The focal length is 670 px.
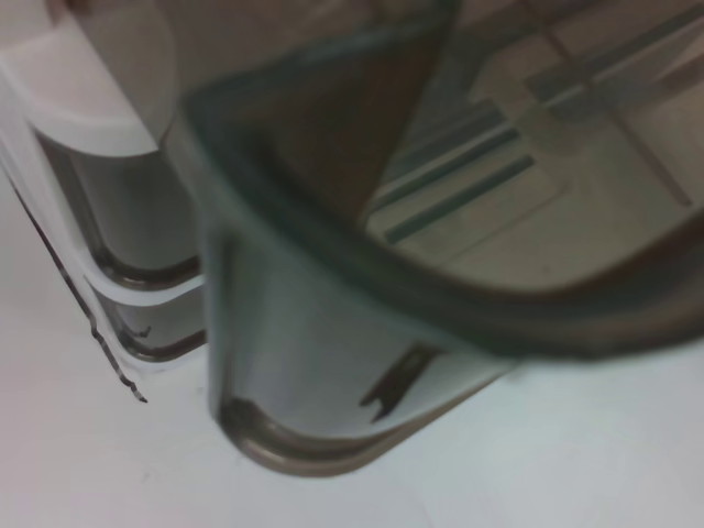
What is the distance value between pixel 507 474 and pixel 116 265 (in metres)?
0.189

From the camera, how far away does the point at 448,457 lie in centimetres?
28.4

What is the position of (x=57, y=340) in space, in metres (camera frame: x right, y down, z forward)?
(-0.115, 0.027, 0.267)

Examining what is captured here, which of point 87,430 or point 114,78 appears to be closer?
point 114,78

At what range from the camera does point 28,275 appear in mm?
275

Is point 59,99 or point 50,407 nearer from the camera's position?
point 59,99

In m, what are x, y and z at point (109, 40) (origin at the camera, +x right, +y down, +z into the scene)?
(-0.038, -0.036, 0.106)

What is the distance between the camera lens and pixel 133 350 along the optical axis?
0.833 feet

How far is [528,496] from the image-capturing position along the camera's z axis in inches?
11.26

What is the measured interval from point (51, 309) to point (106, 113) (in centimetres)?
18.5

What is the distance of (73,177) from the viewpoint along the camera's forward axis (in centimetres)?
13.9

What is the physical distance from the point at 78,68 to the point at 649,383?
0.283 metres

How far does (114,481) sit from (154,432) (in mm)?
22

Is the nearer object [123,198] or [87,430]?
[123,198]

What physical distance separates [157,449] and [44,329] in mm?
66

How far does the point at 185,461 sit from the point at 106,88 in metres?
0.183

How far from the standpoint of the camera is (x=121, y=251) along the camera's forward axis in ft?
0.565

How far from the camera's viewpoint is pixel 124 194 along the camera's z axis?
0.139 m

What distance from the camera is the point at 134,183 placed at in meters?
0.134

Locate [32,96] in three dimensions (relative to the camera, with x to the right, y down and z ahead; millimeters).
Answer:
(-51, -28, 110)

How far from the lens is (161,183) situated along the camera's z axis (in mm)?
138
